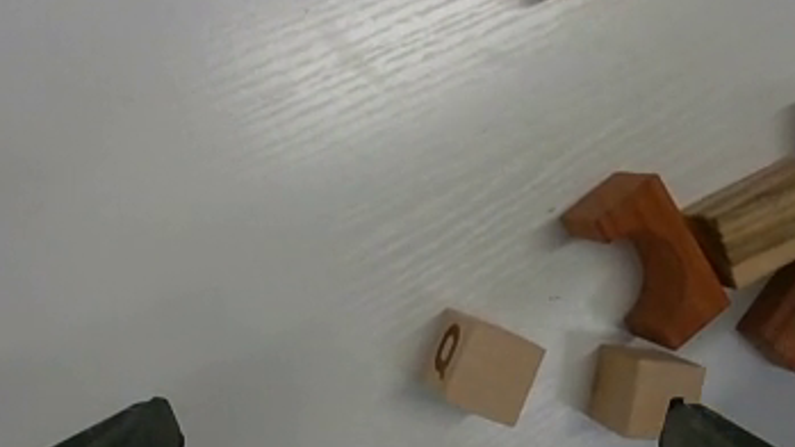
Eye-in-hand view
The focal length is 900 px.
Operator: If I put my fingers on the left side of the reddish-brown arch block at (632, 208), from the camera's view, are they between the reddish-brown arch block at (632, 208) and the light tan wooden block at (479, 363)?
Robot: Yes
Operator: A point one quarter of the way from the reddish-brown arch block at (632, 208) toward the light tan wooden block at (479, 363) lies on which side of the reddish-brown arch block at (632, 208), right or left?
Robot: Left
